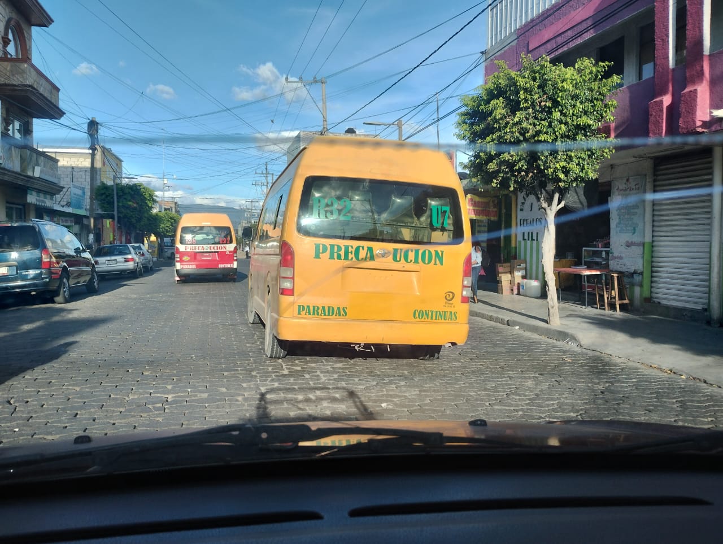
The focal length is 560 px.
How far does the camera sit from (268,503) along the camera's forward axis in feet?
5.99

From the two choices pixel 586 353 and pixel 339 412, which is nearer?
pixel 339 412

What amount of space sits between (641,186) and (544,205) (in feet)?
10.0

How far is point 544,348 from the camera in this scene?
8438 millimetres

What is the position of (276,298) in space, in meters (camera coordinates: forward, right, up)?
(6.08, -0.92, -0.29)

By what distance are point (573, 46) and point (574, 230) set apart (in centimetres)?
488

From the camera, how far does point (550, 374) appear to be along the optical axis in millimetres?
6613

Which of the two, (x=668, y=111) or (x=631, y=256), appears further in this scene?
(x=631, y=256)

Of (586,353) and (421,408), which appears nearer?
(421,408)

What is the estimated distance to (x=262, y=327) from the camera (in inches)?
373

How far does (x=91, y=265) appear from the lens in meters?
15.9

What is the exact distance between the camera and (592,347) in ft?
28.0

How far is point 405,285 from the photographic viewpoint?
598 centimetres

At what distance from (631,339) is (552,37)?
790cm

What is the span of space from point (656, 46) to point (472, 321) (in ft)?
20.3

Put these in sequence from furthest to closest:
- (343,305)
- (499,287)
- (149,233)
(149,233)
(499,287)
(343,305)

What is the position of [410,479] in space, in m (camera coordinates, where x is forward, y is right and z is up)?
(2.04, 0.18, -0.75)

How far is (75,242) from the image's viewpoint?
1500 cm

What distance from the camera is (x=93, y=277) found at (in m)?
15.8

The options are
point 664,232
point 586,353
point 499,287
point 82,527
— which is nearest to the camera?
point 82,527

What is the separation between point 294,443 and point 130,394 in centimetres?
368

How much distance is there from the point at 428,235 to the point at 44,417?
13.0ft

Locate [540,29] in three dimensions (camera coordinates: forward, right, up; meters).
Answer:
(14.03, 4.47, 6.06)
